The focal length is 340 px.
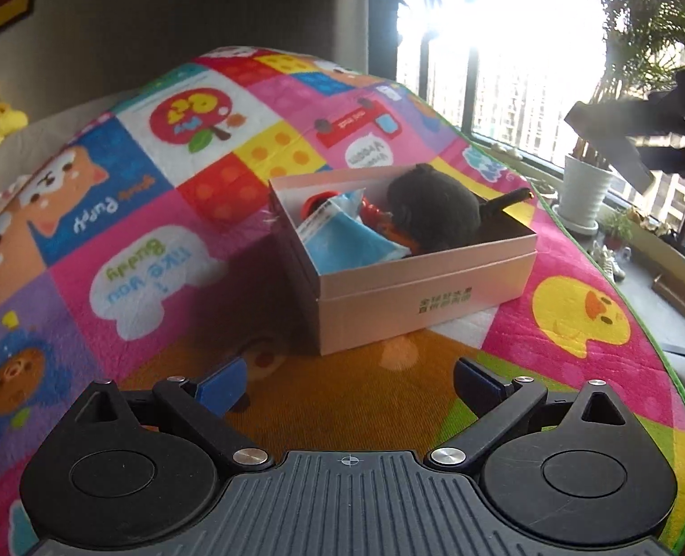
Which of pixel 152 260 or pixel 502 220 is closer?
pixel 502 220

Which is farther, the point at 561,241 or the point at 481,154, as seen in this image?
the point at 481,154

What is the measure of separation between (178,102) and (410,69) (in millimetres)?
3404

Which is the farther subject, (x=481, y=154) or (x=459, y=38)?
(x=459, y=38)

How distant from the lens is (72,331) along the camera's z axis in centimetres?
24.1

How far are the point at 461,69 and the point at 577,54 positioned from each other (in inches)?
45.61

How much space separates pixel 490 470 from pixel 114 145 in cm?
52.9

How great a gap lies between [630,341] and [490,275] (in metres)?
0.175

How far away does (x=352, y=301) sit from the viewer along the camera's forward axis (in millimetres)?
214

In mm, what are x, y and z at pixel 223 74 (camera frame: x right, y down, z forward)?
(-209, -357, 483)

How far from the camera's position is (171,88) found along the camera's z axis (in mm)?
443

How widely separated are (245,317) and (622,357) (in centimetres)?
34.0

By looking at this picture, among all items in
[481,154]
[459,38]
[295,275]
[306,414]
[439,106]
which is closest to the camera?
[306,414]

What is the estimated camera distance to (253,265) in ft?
1.089

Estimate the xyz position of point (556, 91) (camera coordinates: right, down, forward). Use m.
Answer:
(1.614, -1.422, 1.866)

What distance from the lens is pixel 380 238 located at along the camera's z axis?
25.3cm

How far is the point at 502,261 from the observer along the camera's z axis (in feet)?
0.812

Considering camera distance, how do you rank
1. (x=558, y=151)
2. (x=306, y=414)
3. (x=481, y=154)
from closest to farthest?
1. (x=306, y=414)
2. (x=481, y=154)
3. (x=558, y=151)

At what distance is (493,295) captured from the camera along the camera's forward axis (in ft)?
0.882

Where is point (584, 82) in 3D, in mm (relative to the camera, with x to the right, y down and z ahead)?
(1733, -1414, 1624)

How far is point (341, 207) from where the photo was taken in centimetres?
29.0

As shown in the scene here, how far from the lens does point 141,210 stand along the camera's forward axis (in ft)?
1.152

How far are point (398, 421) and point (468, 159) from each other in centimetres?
53.9
